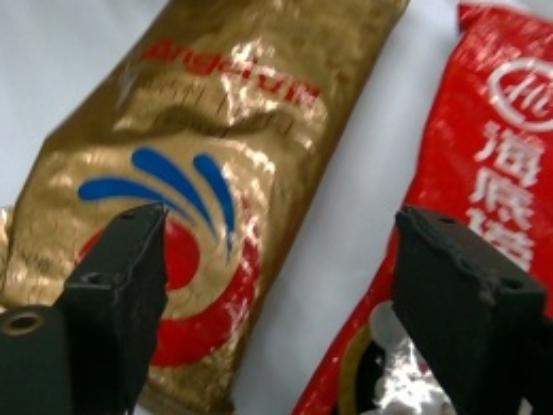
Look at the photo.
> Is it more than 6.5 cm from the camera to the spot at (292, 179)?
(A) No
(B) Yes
(B) Yes
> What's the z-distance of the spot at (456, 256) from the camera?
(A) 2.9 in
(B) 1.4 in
(A) 2.9 in
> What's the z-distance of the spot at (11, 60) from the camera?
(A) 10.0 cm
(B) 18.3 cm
(B) 18.3 cm
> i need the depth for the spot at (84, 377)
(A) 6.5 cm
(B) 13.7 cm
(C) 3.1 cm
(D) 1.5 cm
(A) 6.5 cm
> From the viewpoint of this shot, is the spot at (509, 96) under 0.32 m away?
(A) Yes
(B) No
(A) Yes
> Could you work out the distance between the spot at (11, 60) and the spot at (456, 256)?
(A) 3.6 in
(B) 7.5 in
(B) 7.5 in
